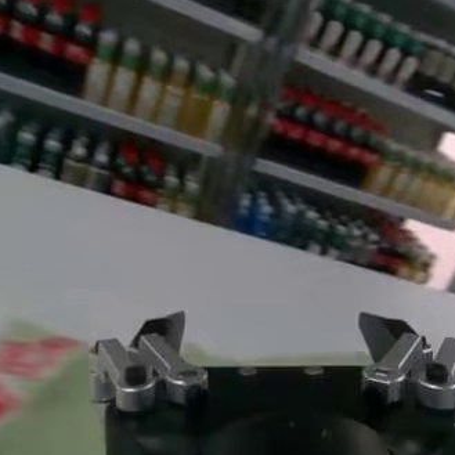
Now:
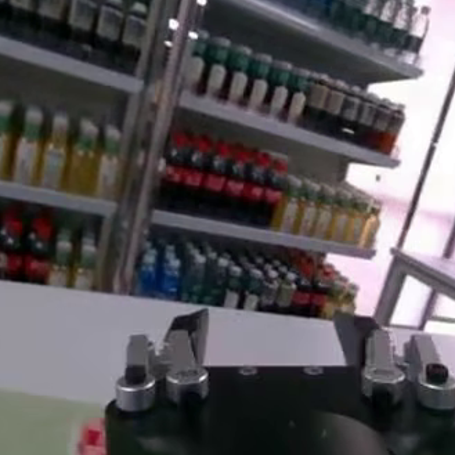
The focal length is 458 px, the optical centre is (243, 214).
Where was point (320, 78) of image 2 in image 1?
[435, 43]
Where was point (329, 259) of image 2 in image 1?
[411, 225]
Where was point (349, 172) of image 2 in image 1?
[444, 141]
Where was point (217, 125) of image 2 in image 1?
[325, 81]
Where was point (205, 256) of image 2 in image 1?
[295, 206]
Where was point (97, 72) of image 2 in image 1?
[220, 19]
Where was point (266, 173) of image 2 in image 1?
[364, 134]
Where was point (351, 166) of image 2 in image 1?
[448, 136]
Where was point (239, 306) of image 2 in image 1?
[321, 255]
